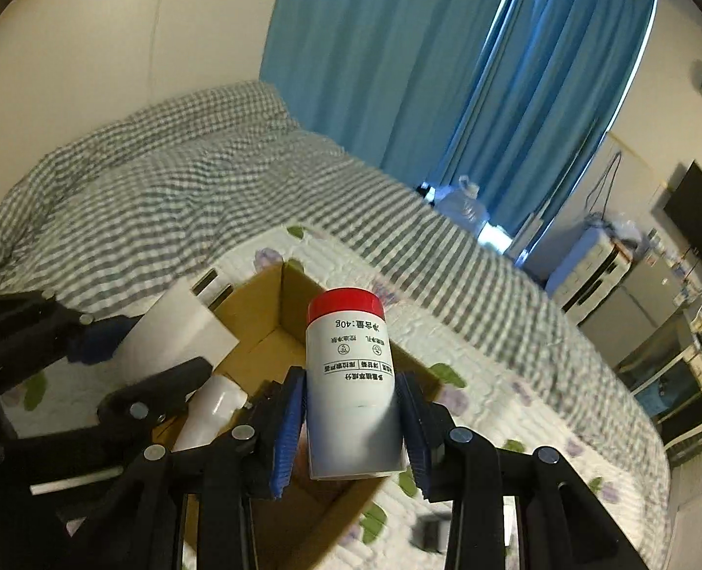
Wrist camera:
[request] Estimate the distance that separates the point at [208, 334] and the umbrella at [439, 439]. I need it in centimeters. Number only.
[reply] can't see any umbrella
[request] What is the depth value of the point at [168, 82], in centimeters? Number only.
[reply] 51.1
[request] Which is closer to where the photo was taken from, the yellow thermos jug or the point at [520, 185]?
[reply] yellow thermos jug not found
